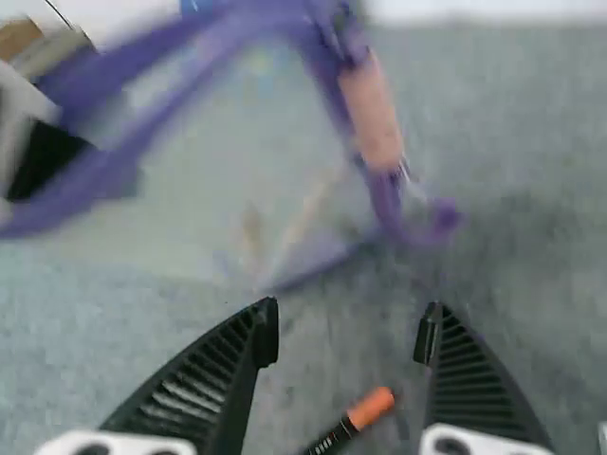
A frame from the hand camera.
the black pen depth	22.9 centimetres.
